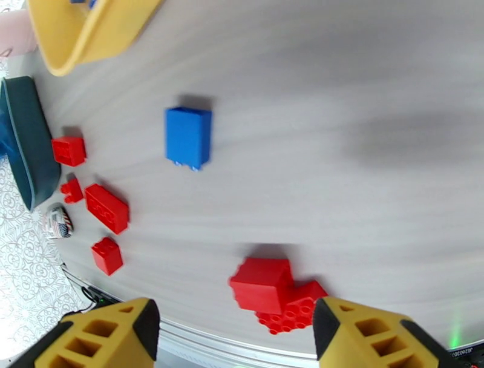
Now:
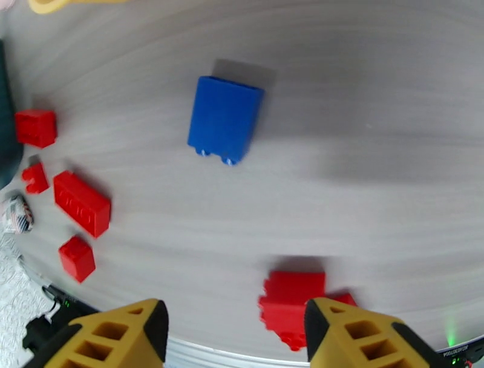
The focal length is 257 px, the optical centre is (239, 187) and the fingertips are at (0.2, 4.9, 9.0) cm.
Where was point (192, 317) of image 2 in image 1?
[197, 303]
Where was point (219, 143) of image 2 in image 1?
[185, 155]
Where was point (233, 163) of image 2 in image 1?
[199, 170]
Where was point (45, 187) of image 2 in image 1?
[80, 198]
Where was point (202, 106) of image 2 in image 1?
[170, 129]
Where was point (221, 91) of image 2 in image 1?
[179, 117]
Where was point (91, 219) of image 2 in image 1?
[113, 220]
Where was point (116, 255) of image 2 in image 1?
[137, 250]
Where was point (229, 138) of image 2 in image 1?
[190, 151]
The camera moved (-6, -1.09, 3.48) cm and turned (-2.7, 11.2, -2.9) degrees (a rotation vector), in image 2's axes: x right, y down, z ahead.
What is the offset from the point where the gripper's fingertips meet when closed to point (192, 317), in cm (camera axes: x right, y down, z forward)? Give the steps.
Match in image 1: (197, 303)
Lens distortion: small
Without the rotation = (197, 303) rotated by (2.7, -11.2, 2.9) degrees = (139, 291)
Parallax in x = 139 − 192 = -53 px
Pixels from centre = 139 − 239 = -100 px
Depth = (focal length × move right − pixels from centre × move ahead) / parallax = (257 × (-6) − (-100) × 3.48) / (-53) = (-1542 − (-348)) / (-53) = -1194 / (-53) = 22.5 cm
Right of the camera ≈ -4.7 cm
Down from the camera ≈ 12.9 cm
Offset = (right, down, depth) − fingertips = (-4.7, 12.9, 22.5) − (0.2, 4.9, 9.0) = (-4.9, 8.0, 13.5) cm
Is that point where the fingertips would close? no
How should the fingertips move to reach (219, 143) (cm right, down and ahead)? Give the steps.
Match in image 1: (185, 155)
Lens distortion: small
Without the rotation = (185, 155) rotated by (2.7, -11.2, 2.9) degrees = (131, 136)
Parallax in x = 131 − 219 = -88 px
Pixels from centre = 131 − 239 = -108 px
Depth = (focal length × move right − pixels from centre × move ahead) / parallax = (257 × (-6) − (-108) × 3.48) / (-88) = (-1542 − (-375.84)) / (-88) = -1166.16 / (-88) = 13.3 cm
Right of the camera = (x − centre x) × depth / focal length = (219 − 239) × 13.3 / 257 = -1.0 cm
Down from the camera = (y − centre y) × depth / focal length = (143 − 187) × 13.3 / 257 = -2.3 cm
Offset = (right, down, depth) − fingertips = (-1.0, -2.3, 13.3) − (0.2, 4.9, 9.0) = (-1.2, -7.2, 4.3) cm
Is that point where the fingertips would close? no
